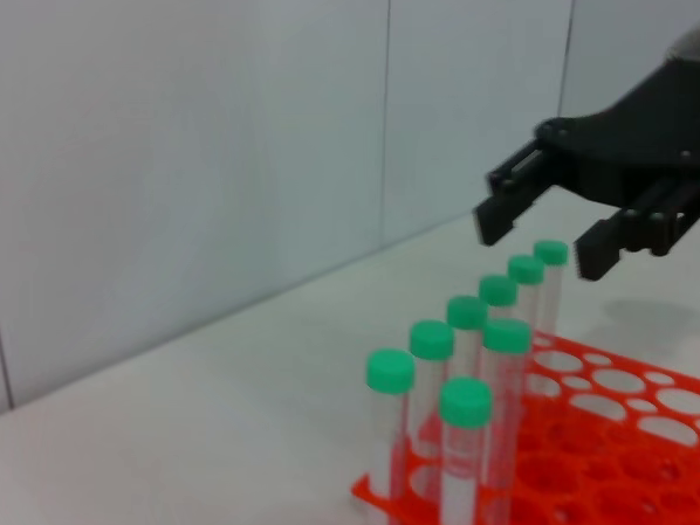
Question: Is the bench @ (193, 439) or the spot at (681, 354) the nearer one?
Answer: The bench @ (193, 439)

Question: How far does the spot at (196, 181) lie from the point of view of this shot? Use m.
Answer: About 0.550 m

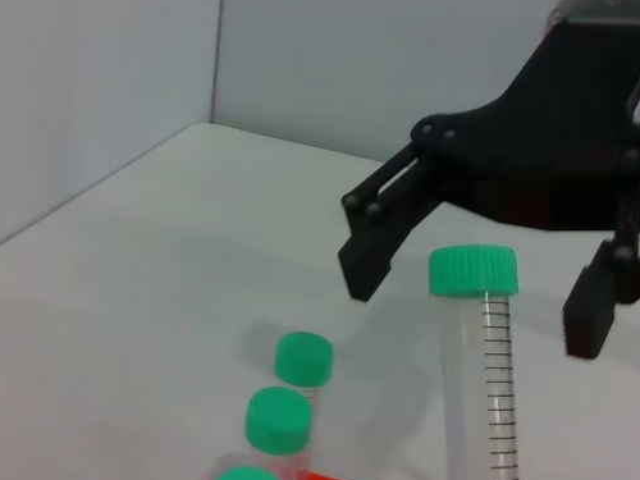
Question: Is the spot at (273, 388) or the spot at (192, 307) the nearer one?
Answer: The spot at (273, 388)

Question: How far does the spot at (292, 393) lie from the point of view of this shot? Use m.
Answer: About 0.250 m

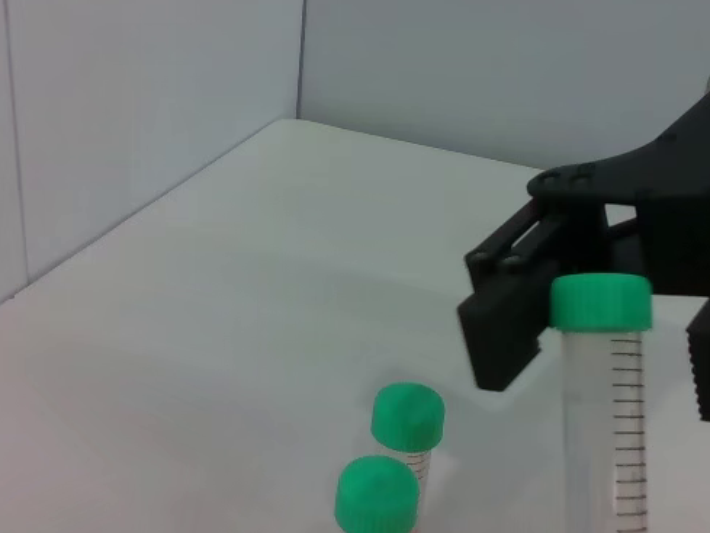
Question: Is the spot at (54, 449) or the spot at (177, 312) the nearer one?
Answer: The spot at (54, 449)

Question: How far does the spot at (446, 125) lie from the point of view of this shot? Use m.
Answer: About 0.787 m

